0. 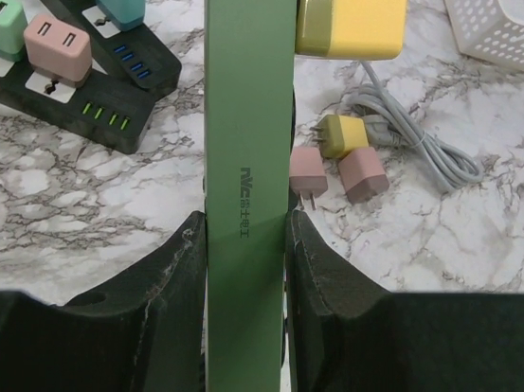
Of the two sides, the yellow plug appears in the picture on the right.
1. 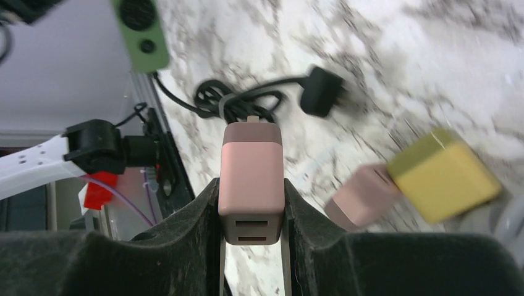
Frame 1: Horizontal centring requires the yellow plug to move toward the left.
